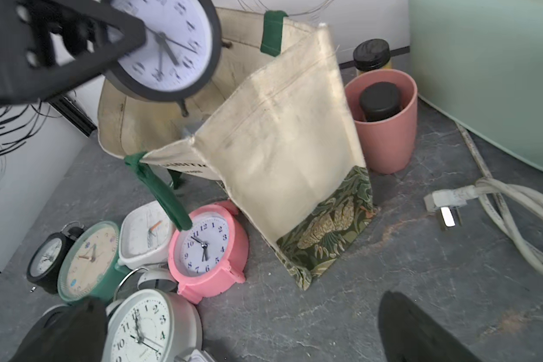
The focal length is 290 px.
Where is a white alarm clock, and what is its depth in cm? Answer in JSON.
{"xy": [147, 228], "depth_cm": 45.9}
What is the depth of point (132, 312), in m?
0.36
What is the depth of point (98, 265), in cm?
46.2
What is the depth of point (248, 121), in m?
0.21
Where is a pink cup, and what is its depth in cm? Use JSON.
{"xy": [389, 136], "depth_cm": 30.7}
